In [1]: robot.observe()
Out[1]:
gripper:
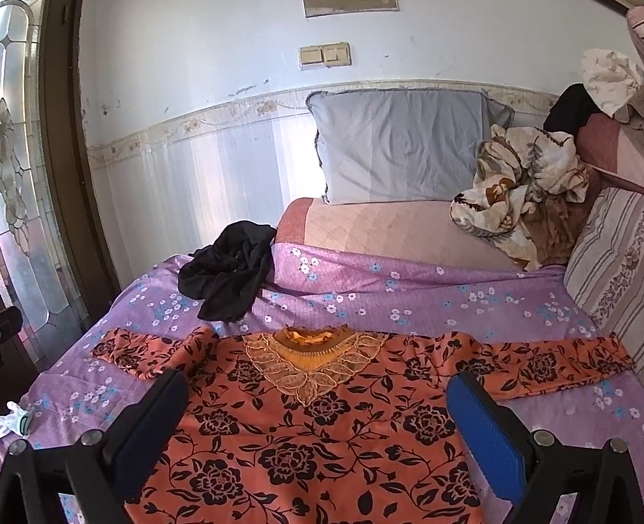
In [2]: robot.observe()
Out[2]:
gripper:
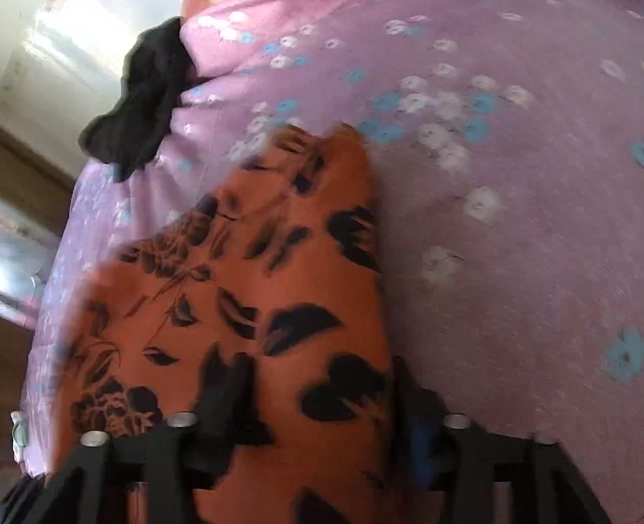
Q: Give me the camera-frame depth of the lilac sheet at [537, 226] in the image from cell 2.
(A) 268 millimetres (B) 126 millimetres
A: B
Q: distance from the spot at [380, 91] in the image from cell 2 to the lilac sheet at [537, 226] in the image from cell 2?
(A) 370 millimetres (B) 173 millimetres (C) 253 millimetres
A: B
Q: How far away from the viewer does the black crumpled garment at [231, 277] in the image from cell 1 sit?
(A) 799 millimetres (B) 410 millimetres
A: A
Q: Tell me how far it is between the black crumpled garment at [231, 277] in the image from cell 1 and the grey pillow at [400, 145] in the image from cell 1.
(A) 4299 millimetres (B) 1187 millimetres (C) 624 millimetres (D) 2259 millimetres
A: C
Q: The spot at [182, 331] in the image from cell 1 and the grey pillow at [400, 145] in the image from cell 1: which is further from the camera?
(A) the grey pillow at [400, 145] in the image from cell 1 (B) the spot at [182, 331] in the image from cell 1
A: A
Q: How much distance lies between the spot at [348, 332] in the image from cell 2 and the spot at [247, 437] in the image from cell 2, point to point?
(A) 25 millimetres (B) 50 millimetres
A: B
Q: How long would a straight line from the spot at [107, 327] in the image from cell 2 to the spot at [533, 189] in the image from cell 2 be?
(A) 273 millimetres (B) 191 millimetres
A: A
